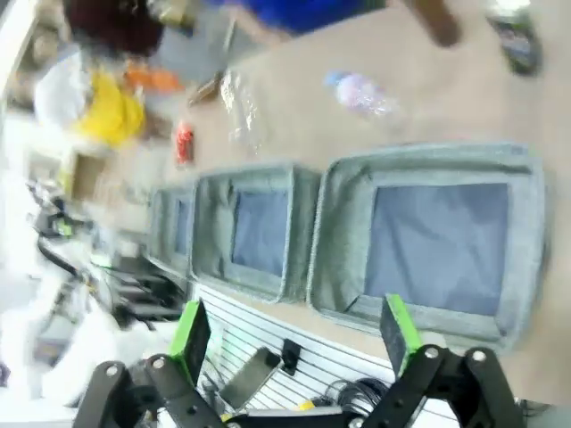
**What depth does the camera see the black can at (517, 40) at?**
261 millimetres.

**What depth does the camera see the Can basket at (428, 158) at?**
349 millimetres.

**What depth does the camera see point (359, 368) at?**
597 millimetres.

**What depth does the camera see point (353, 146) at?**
517 millimetres.

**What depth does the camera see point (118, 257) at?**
2074 millimetres.

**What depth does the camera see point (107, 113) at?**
2085 millimetres.

